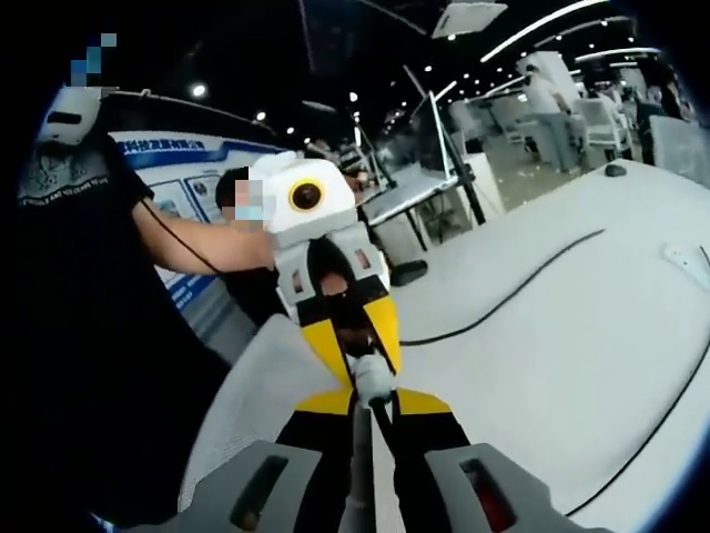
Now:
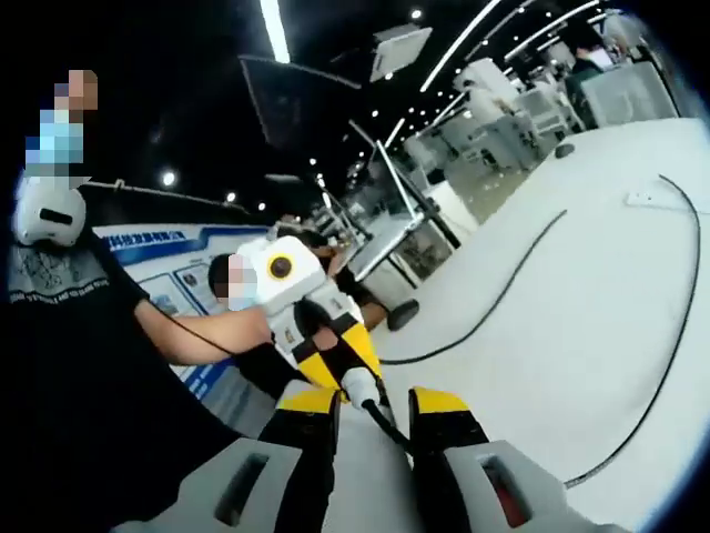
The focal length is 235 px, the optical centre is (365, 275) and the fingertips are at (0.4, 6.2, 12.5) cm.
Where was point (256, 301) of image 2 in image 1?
[267, 229]
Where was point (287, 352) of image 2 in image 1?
[290, 301]
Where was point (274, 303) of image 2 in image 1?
[287, 235]
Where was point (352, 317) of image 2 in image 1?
[380, 283]
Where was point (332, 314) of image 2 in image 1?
[356, 271]
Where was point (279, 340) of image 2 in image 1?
[282, 282]
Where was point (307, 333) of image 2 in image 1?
[317, 279]
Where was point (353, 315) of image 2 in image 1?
[382, 281]
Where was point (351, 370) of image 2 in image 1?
[366, 357]
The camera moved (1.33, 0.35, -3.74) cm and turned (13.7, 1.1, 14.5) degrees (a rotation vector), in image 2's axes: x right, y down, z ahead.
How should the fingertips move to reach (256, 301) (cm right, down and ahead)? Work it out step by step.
Same point in image 1: (267, 229)
Lens distortion: too large to triangulate
Depth by eye ≈ 21.8 cm
Right of the camera ≈ -11.0 cm
Down from the camera ≈ 2.6 cm
Offset = (right, down, depth) − fingertips = (-11.0, 2.6, 21.8) − (0.4, 6.2, 12.5) = (-11.4, -3.6, 9.3) cm
Between the fingers? no
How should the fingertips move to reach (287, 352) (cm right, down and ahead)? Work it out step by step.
Same point in image 1: (290, 301)
Lens distortion: too large to triangulate
Depth by eye ≈ 19.1 cm
Right of the camera ≈ -6.8 cm
Down from the camera ≈ 6.8 cm
Offset = (right, down, depth) − fingertips = (-6.8, 6.8, 19.1) − (0.4, 6.2, 12.5) = (-7.2, 0.6, 6.6) cm
Between the fingers? no
